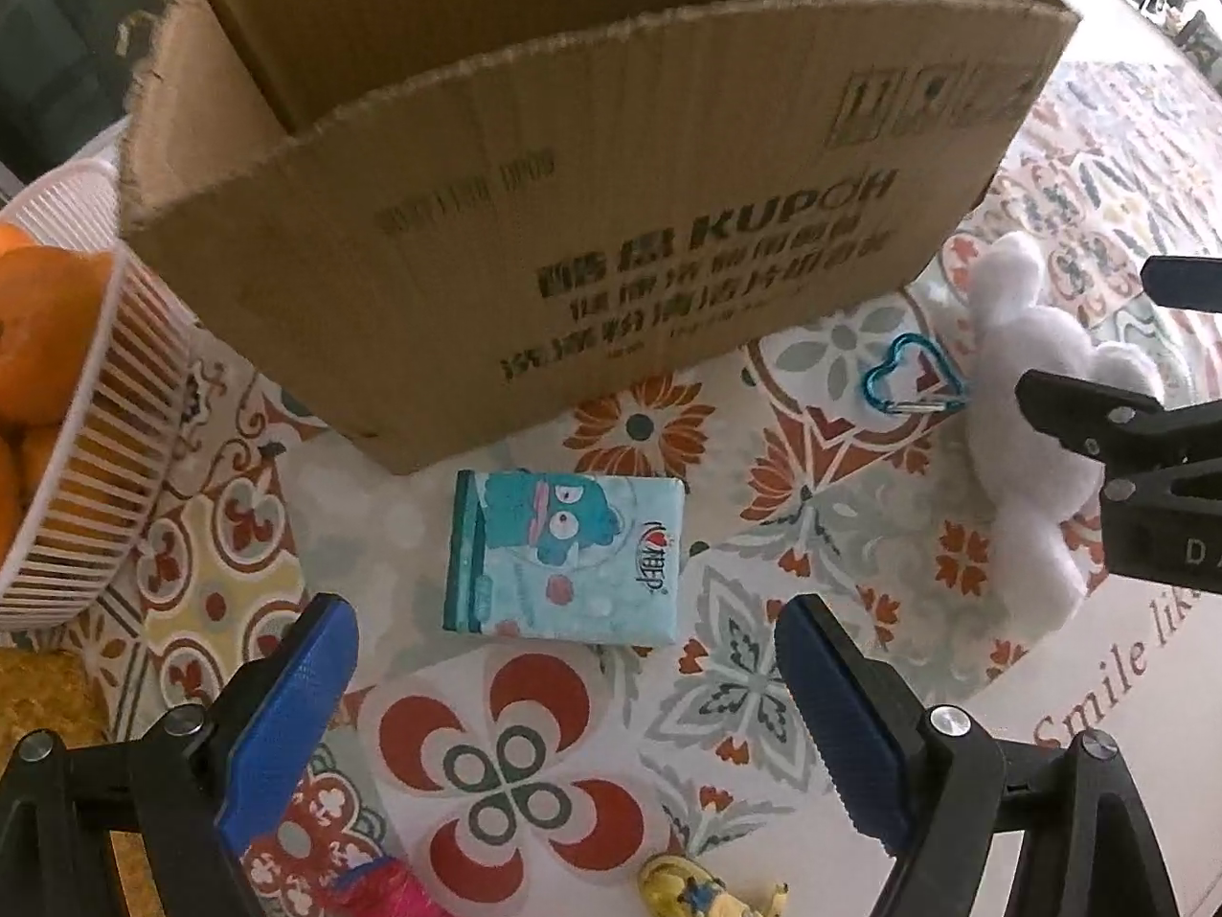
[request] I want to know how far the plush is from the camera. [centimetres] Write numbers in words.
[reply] Fifteen centimetres
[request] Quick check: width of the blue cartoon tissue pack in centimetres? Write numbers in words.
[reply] Seven centimetres
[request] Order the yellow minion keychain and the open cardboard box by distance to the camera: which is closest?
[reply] The open cardboard box
